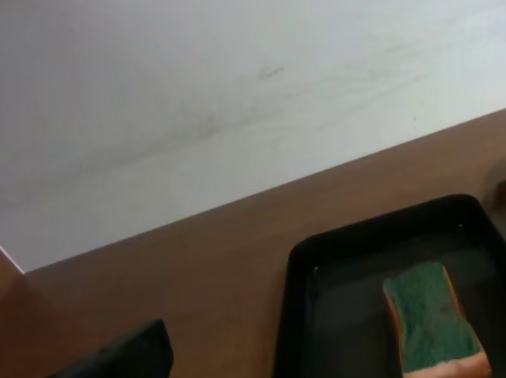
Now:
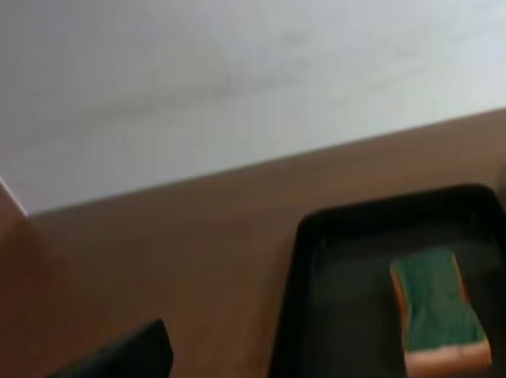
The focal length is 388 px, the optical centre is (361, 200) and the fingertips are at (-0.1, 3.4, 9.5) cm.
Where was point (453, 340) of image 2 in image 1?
[449, 355]
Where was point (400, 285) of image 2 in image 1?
[394, 305]
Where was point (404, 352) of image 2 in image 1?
[402, 373]
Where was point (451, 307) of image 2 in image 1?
[445, 321]
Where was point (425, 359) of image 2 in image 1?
out of view
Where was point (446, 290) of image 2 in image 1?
[439, 304]
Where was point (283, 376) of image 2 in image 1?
out of view
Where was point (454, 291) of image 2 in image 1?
[446, 304]
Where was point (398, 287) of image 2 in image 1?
[392, 306]
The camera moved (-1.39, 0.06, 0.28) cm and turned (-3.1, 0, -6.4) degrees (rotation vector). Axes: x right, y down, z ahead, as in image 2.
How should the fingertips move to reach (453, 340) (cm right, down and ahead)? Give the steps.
Same point in image 1: (449, 355)
Lens distortion: small
Without the rotation = (449, 355) rotated by (3.1, 0, 6.4) degrees = (431, 340)
Shift in x = 431 - 453 = -22 px
Pixels from centre = 431 - 361 = 70 px
Depth = (focal length · move right - pixels from centre · move ahead) / shift = (388 · (-1.39) - 70 · 0.28) / (-22) = (-539.32 - 19.6) / (-22) = -558.92 / (-22) = 25.4 cm
Right of the camera = (x - centre x) · depth / focal length = (453 - 361) · 25.4 / 388 = 6.0 cm
Down from the camera = (y - centre y) · depth / focal length = (340 - 200) · 25.4 / 388 = 9.2 cm
From the fingertips = (right, down, depth) - fingertips = (6.0, 9.2, 25.4) - (-0.1, 3.4, 9.5) = (6.1, 5.8, 15.9) cm
Between the fingers? no
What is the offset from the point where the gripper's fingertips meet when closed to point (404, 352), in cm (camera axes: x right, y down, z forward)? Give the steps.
Same point in image 1: (402, 373)
Lens distortion: small
Without the rotation = (402, 373) rotated by (3.1, 0, 6.4) degrees = (383, 352)
Shift in x = 383 - 404 = -21 px
Pixels from centre = 383 - 361 = 22 px
Depth = (focal length · move right - pixels from centre · move ahead) / shift = (388 · (-1.39) - 22 · 0.28) / (-21) = (-539.32 - 6.16) / (-21) = -545.48 / (-21) = 26.0 cm
Right of the camera = (x - centre x) · depth / focal length = (404 - 361) · 26.0 / 388 = 2.9 cm
Down from the camera = (y - centre y) · depth / focal length = (352 - 200) · 26.0 / 388 = 10.2 cm
From the fingertips = (right, down, depth) - fingertips = (2.9, 10.2, 26.0) - (-0.1, 3.4, 9.5) = (3.0, 6.8, 16.5) cm
Between the fingers? no
